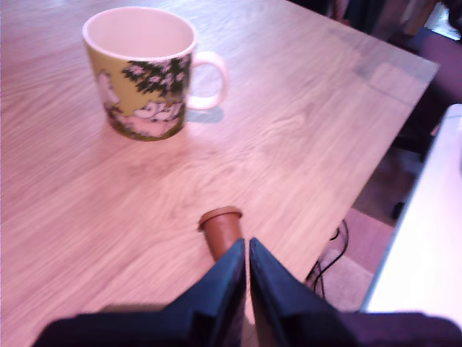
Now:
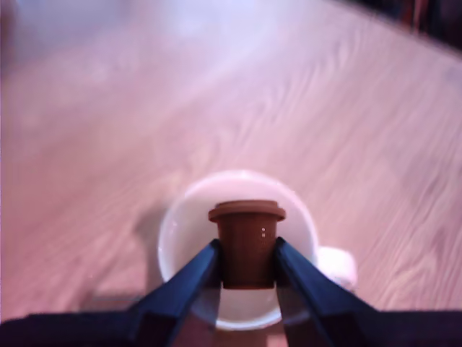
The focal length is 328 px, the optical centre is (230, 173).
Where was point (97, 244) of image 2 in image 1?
[41, 90]
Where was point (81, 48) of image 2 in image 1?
out of view
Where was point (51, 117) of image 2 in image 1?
[13, 25]
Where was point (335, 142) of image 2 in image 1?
[240, 56]
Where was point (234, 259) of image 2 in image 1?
moved
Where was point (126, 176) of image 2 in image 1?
[70, 58]
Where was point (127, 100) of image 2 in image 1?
[77, 20]
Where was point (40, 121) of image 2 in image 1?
[4, 26]
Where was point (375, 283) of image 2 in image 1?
[257, 125]
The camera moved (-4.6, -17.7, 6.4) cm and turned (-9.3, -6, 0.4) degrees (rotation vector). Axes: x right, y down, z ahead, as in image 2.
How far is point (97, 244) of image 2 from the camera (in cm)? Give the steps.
In image 1: (41, 90)
Lens distortion: small
With the camera's turn undone = (41, 90) rotated by (9.3, 6, -0.4) degrees = (75, 38)
Disparity in y = 38 - 244 = -206 px
Pixels from centre = 38 - 173 = -135 px
Depth = (focal length · move down - pixels from centre · move ahead) / disparity = (328 · (-17.7) - (-135) · 6.4) / (-206) = (-5805.6 - (-864)) / (-206) = -4941.6 / (-206) = 24.0 cm
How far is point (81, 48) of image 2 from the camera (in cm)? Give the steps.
In image 1: out of view, so can't triangulate
Depth by eye ≈ 35.5 cm
